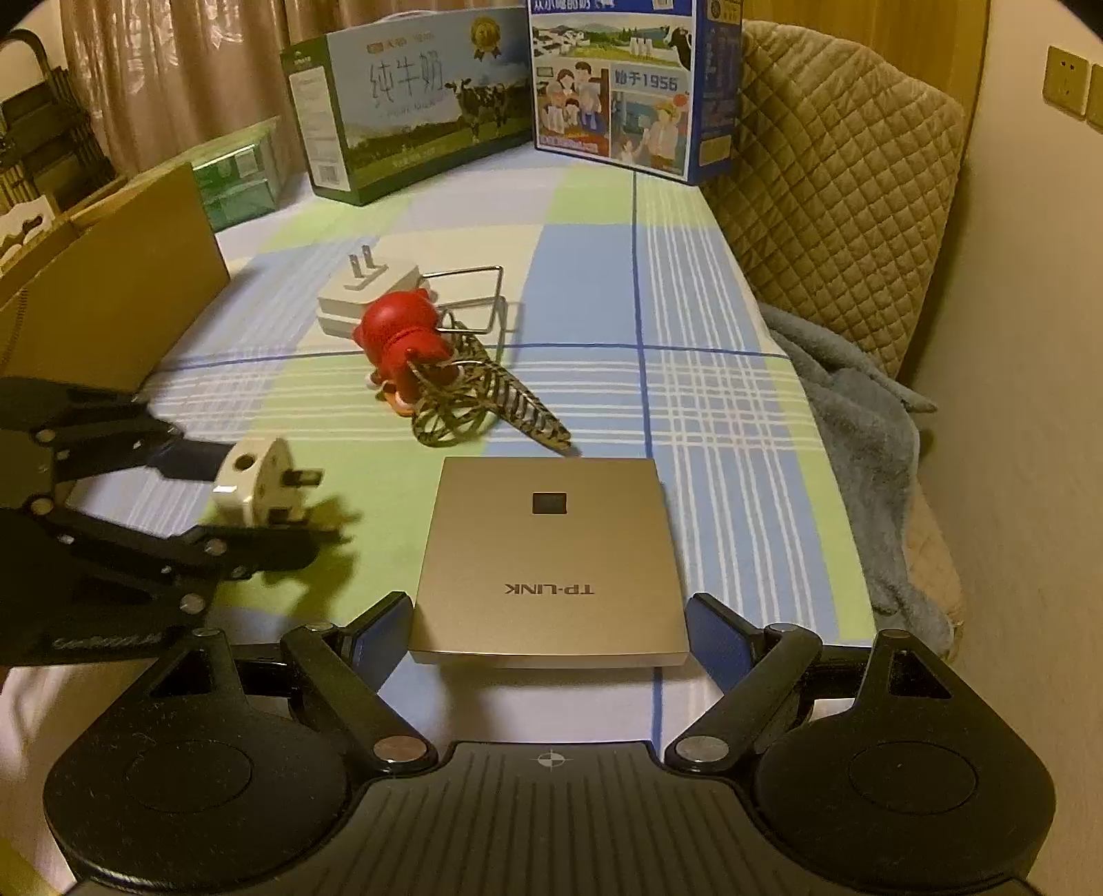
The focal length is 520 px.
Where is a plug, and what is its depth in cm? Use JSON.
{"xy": [252, 482], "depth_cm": 16.5}
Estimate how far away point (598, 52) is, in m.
0.40
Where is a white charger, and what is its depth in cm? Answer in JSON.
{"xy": [359, 296], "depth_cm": 29.2}
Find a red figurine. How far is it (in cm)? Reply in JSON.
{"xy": [404, 338], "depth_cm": 24.8}
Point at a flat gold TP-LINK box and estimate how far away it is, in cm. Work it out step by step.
Position in the image: (551, 559)
Edges: (422, 563), (677, 563)
Span in pixels = 677 - 422 = 255 px
True span ≈ 7.7 cm
Depth = focal length * true span / span in pixels = 520 * 7.7 / 255 = 15.7 cm
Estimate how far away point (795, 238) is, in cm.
57.4
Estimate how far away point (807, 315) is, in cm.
65.0
